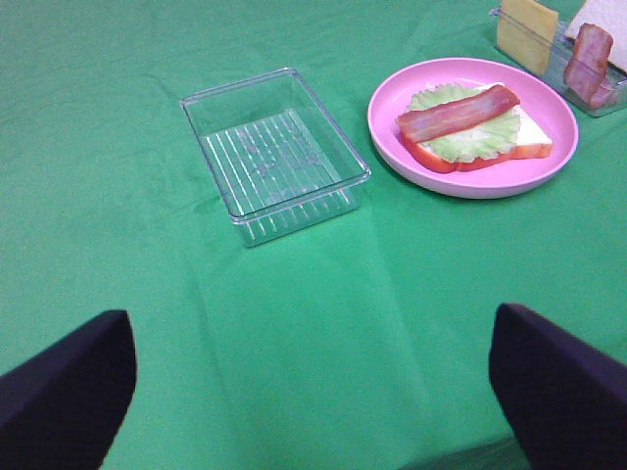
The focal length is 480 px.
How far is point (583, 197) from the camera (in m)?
0.467
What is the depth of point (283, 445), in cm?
33.4
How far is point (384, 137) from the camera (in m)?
0.516
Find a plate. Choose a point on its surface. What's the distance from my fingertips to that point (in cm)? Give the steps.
Where the fingertips would meet: at (311, 340), depth ~ 12.1 cm
Plate: at (514, 176), depth ~ 47.9 cm
Forward = object depth - fingertip depth = 47.9 - 12.1 = 35.8 cm
Right of the fingertips ~ 20.0 cm
Down from the fingertips ~ -6.8 cm
Distance = sqrt(forward**2 + right**2 + down**2) = sqrt(35.8**2 + 20.0**2 + (-6.8)**2) = 41.6 cm
